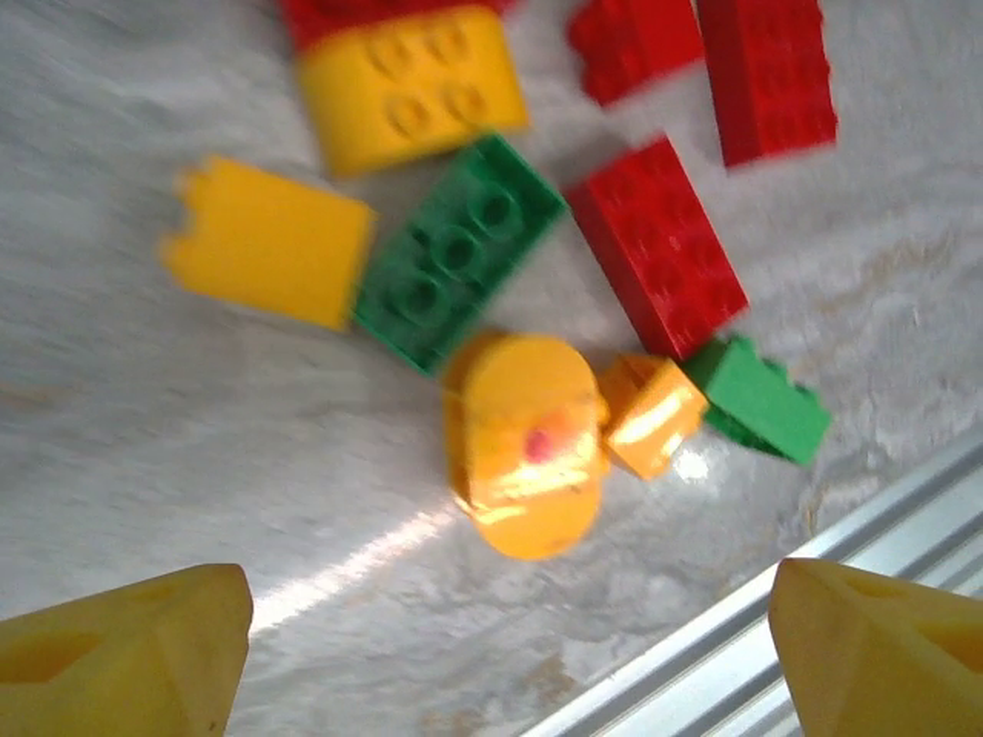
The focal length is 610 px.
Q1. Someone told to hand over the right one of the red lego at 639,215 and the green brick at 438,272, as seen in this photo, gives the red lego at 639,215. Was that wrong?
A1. No.

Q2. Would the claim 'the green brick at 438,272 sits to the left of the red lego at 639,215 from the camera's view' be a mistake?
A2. No.

